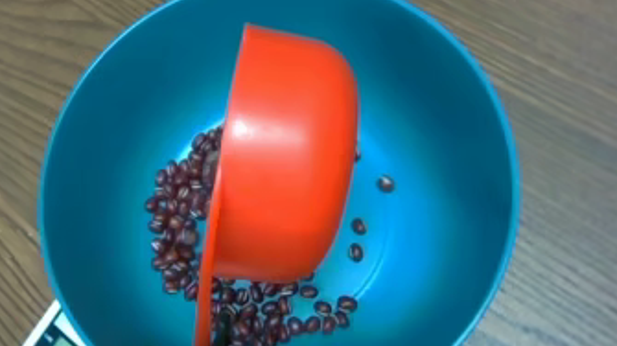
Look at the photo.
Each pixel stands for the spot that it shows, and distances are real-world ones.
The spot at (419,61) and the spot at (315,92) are 118 mm apart.
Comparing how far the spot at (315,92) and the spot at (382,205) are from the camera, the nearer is the spot at (315,92).
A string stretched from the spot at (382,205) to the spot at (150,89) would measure 113 mm.
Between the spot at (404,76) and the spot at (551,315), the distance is 129 mm.
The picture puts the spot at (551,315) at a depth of 287 mm.
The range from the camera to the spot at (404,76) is 252 mm.
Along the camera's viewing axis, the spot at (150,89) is 255 mm out.
